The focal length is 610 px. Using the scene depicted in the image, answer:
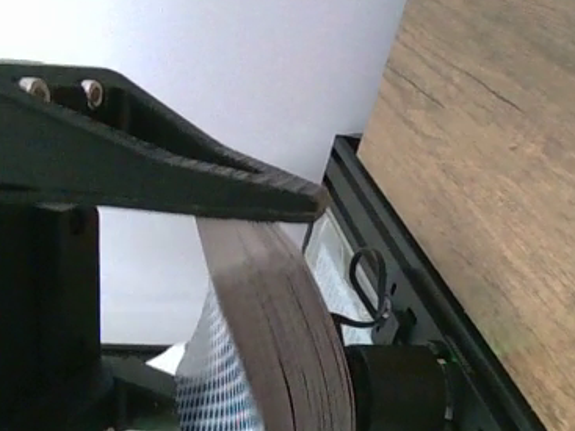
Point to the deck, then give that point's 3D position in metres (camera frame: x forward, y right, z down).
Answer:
[282, 403], at (0.096, -0.001, 0.030)

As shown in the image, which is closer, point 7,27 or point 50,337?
point 50,337

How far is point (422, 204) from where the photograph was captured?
43.6 cm

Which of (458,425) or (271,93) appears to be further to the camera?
(271,93)

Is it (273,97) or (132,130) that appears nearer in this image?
(132,130)

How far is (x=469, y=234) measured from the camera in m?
0.376

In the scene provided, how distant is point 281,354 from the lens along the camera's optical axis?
9.5cm

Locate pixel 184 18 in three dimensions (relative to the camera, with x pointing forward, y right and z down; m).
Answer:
(0.526, -0.082, -0.159)

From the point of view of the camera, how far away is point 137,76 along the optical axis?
54.2 cm

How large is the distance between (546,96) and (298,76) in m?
0.287

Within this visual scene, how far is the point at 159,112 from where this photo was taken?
0.160m

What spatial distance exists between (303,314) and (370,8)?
503 mm

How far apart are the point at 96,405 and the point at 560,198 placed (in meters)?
0.240

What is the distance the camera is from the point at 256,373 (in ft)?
0.308

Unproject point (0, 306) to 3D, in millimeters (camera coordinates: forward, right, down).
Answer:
(151, -68, 22)

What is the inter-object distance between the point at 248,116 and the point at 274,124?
0.027 m

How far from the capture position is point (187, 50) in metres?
0.540

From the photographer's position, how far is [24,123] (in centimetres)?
12.0
